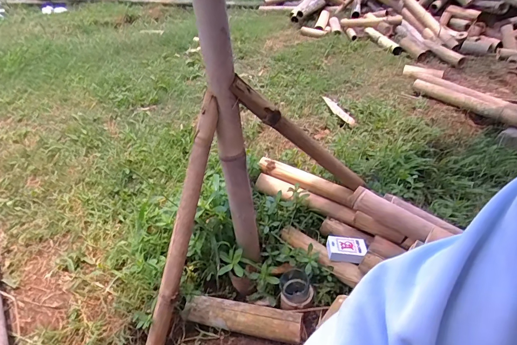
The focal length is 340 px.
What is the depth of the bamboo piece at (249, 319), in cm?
80.1
